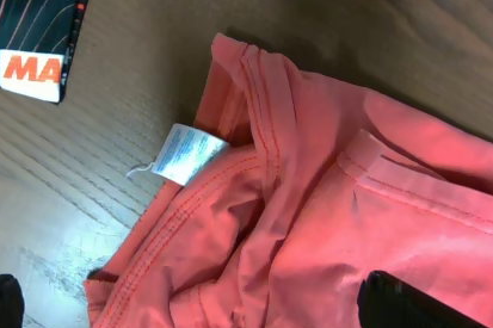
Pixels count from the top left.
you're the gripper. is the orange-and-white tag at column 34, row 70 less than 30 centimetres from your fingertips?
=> Yes
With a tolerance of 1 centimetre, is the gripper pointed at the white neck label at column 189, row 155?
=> No
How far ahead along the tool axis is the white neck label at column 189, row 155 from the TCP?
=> Around 0.120 metres
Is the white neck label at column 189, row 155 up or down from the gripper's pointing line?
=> Down
